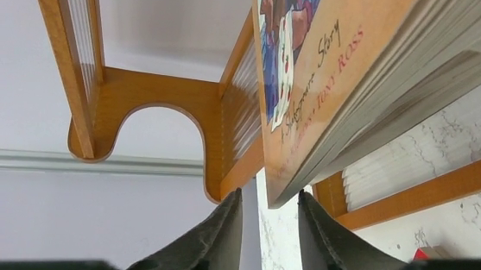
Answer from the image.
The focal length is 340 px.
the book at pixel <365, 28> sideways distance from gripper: Right 0.9 inches
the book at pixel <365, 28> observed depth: 3.0 inches
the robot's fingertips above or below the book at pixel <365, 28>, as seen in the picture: Below
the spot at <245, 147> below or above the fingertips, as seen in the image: Above
